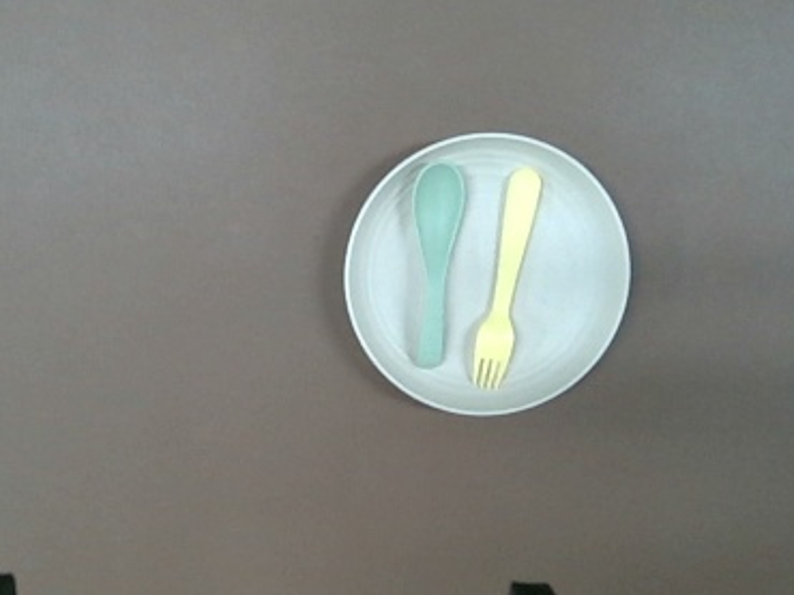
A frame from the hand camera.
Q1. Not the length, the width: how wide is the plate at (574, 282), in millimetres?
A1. Around 203 millimetres

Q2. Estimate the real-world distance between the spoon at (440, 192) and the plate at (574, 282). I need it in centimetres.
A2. Around 11.7 centimetres

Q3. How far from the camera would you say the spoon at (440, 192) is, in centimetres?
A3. Around 58.7 centimetres

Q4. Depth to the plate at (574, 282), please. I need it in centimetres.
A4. Around 60.0 centimetres

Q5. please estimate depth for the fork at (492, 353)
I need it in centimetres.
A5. Around 60.5 centimetres

